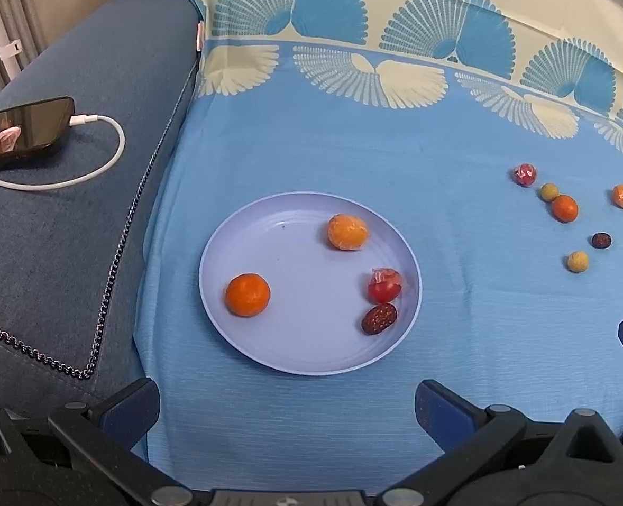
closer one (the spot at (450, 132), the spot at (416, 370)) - The spot at (416, 370)
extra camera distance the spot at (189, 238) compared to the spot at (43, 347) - 18 cm
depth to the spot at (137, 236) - 35 cm
